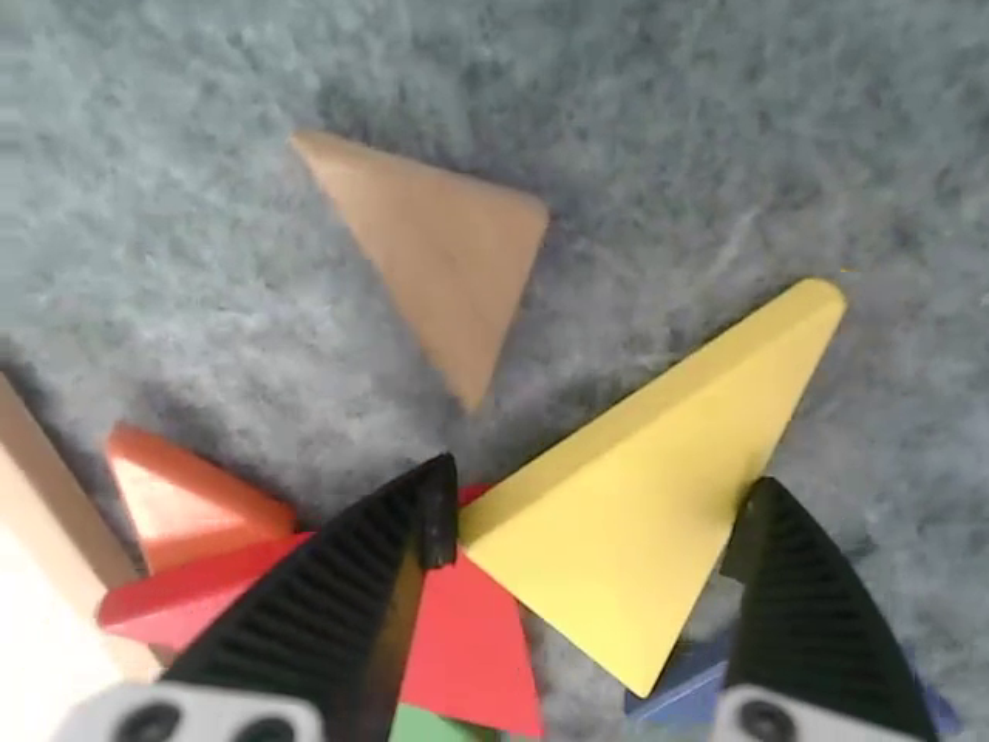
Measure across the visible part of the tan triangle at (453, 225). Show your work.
Actual span ≈ 2.2 cm
Edge pixels: (381, 273), (512, 188)
Apparent span = √((512 − 381)² + (273 − 188)²) = 156 px
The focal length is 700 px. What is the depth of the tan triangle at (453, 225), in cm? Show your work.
Distance = focal length × actual span / apparent span = 700 × 2.2 / 156 = 9.9 cm
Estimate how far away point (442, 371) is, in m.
0.11
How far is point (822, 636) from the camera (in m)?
0.09
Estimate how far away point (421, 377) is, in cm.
11.7
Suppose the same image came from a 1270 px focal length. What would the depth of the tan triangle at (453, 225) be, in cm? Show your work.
Distance = focal length × actual span / apparent span = 1270 × 2.2 / 156 = 17.9 cm
